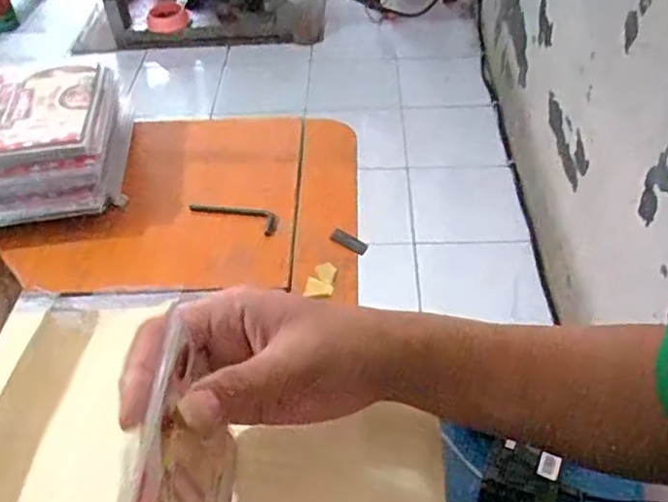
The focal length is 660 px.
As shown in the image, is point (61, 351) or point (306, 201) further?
point (306, 201)

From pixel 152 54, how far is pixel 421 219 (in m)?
1.45

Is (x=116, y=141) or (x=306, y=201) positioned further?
(x=306, y=201)

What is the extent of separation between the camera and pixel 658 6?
0.95 m

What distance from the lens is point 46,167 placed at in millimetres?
526

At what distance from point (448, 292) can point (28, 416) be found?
127.3cm

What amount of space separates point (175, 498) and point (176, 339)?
0.07m

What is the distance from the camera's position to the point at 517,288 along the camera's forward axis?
1.51 meters

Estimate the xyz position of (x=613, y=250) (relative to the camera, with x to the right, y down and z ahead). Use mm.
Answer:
(587, -1, 1383)

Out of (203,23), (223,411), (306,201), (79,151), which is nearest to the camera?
(223,411)

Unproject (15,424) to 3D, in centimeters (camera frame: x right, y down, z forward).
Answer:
(-19.8, 10.8, 41.9)

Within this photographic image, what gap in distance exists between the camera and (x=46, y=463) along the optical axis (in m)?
0.40

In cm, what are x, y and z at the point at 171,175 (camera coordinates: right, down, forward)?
(-15.0, -7.0, 61.8)

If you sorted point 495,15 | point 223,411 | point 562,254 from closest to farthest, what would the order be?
point 223,411 < point 562,254 < point 495,15

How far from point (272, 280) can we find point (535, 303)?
1097 millimetres

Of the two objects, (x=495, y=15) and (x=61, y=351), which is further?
(x=495, y=15)

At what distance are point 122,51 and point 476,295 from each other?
1.92 m

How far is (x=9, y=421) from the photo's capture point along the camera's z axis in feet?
1.38

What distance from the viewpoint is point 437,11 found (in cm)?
248.2

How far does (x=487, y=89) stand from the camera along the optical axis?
93.30 inches

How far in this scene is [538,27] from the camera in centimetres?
159.6

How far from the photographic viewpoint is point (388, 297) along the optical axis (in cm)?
171.0

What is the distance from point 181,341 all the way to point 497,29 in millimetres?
2032
